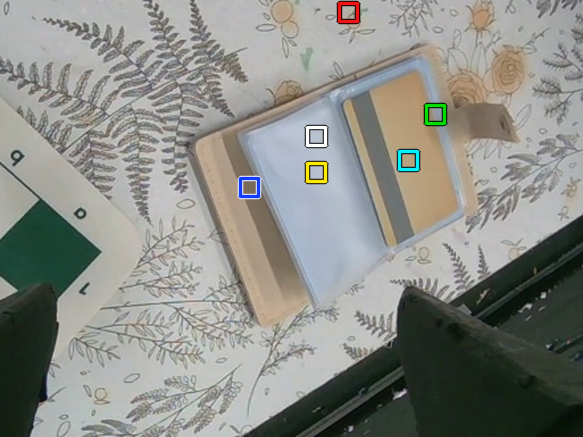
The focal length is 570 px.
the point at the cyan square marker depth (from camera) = 32.4 centimetres
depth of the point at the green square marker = 33.1 centimetres
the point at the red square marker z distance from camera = 30.9 centimetres
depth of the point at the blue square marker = 28.2 centimetres
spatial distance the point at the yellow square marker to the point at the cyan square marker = 6.3 centimetres
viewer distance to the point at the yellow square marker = 28.9 centimetres
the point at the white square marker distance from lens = 28.9 centimetres
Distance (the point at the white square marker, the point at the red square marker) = 7.4 centimetres
